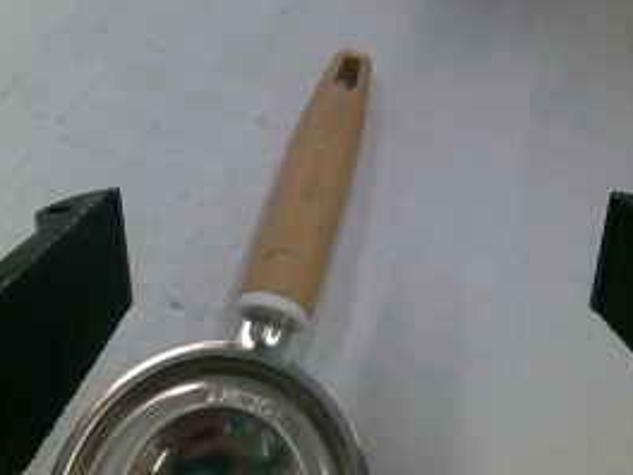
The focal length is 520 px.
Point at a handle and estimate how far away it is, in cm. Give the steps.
Position in the image: (312, 197)
Edges: (281, 166), (349, 189)
Apparent span = sqrt((349 - 281)^2 + (189 - 166)^2) = 72 px
Actual span: about 2.4 cm
Distance from the camera = focal length * actual span / apparent span = 520 * 2.4 / 72 = 17.3 cm
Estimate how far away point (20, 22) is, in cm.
21.8
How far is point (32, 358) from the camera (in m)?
0.067
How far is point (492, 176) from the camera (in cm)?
20.5
